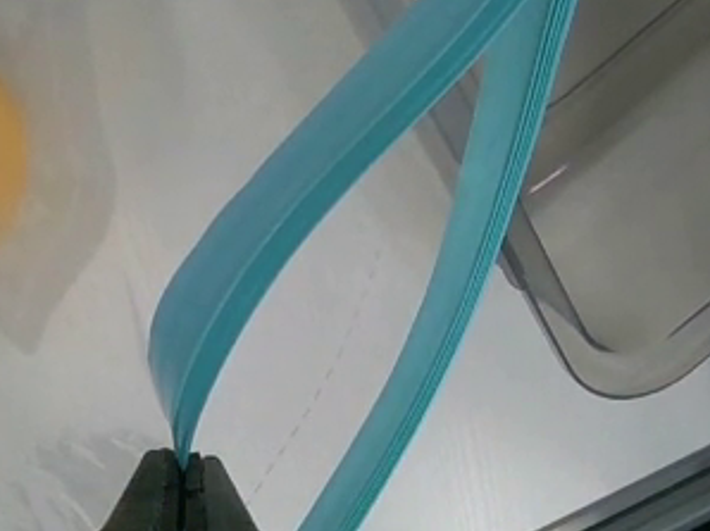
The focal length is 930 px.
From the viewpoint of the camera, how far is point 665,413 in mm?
503

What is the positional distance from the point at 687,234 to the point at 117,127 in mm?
278

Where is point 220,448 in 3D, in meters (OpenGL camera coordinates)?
(-0.056, -0.076, -0.380)

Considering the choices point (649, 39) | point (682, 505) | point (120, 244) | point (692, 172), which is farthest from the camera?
point (682, 505)

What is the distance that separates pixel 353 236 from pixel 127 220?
9.4 centimetres

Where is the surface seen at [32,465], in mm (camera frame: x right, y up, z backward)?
(-124, -77, -340)

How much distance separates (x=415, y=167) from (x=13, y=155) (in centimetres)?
15.8

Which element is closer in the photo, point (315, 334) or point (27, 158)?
point (27, 158)

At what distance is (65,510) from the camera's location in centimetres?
35.3

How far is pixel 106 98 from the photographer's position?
1.021ft

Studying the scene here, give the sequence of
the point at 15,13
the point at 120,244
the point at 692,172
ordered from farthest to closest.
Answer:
the point at 692,172
the point at 120,244
the point at 15,13

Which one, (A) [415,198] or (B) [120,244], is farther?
(A) [415,198]

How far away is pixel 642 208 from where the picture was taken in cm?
44.4

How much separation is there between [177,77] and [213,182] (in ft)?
0.132

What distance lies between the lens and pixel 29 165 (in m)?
0.305

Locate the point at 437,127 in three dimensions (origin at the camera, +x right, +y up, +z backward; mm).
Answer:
(30, 53, -378)

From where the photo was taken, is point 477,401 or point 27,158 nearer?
point 27,158

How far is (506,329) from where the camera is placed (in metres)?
0.431

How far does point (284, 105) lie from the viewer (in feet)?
1.130

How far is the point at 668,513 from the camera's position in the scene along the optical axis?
0.527 meters

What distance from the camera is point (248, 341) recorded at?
370 mm

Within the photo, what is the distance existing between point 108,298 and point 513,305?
0.606ft

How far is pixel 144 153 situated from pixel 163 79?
26 millimetres
